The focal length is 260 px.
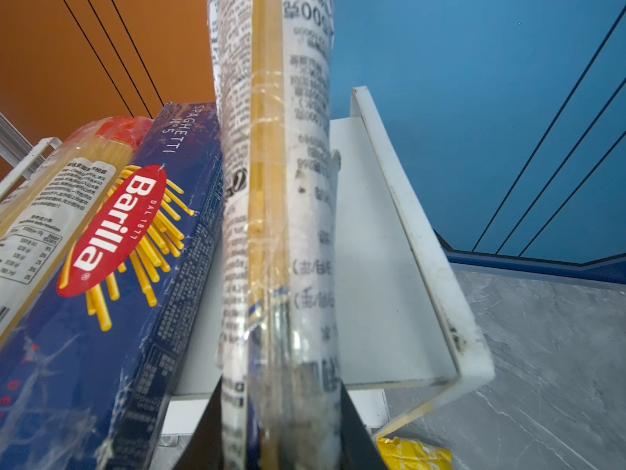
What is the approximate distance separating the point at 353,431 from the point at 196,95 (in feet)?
1.41

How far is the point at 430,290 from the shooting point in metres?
0.11

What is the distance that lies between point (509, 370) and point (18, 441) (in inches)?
20.80

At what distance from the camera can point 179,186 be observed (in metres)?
0.14

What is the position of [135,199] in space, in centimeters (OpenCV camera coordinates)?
(-9.5, -1.8, 13.2)

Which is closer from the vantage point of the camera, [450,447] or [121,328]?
[121,328]

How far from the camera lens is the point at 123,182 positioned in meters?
0.14

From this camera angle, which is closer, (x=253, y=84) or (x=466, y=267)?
(x=253, y=84)

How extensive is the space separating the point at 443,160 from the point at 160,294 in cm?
39.9

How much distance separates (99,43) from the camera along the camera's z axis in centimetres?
33.5

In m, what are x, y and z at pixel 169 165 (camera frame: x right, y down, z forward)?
(-0.088, -0.040, 0.153)

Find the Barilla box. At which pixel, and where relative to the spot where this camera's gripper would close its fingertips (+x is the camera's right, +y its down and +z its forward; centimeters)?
(123, 264), offset (-7.3, -3.5, 1.3)

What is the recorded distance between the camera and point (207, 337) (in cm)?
13.0

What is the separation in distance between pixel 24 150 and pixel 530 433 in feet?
3.33

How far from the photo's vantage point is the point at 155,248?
0.12 meters

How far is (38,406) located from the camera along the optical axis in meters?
0.08

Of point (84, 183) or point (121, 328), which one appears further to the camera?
point (84, 183)

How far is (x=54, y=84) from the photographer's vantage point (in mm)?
393
